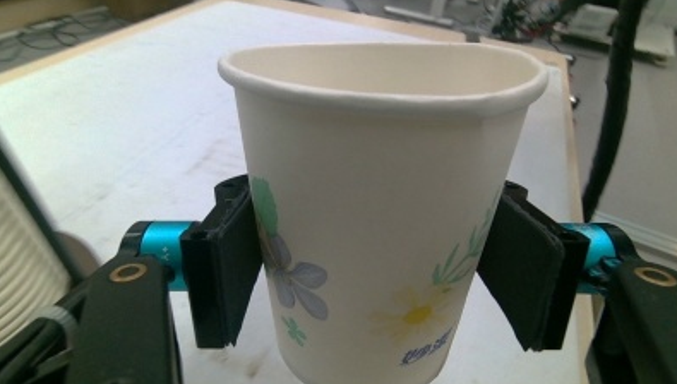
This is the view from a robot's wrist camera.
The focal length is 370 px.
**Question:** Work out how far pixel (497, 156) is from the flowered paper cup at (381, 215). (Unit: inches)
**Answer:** ~0.9 in

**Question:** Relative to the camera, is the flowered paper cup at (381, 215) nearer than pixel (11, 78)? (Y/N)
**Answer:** Y

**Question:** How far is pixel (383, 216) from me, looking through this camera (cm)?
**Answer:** ~6.4 cm

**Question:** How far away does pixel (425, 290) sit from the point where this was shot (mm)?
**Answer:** ~74 mm

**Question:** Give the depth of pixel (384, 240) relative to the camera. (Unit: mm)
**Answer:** ~66 mm

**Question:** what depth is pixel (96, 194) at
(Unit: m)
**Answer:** ~0.249 m

